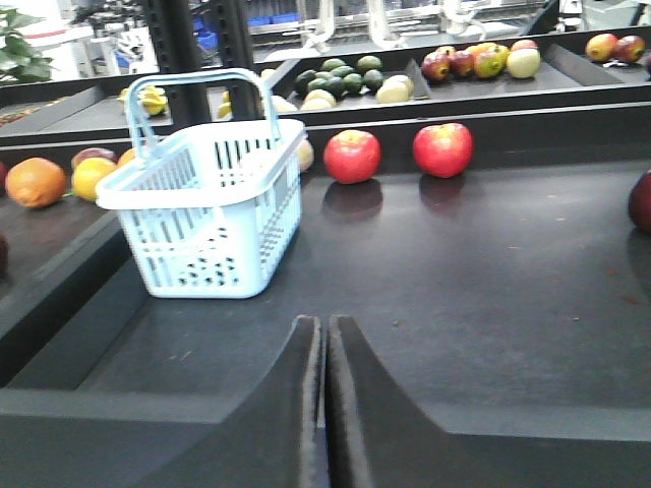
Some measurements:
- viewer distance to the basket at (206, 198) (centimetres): 51.2
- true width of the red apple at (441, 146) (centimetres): 9.7
